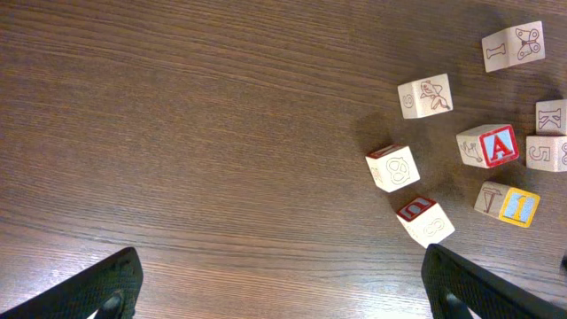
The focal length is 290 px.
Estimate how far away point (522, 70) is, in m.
0.26
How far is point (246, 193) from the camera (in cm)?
26.6
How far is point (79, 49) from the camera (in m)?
0.25
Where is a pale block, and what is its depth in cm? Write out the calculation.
Pixel: (550, 109)
Endpoints: (551, 101), (551, 134)
Span in pixels = 134 - 101 = 33 px
Physical span: about 2.9 cm
Depth = focal length * physical span / span in pixels = 290 * 2.9 / 33 = 25.5 cm
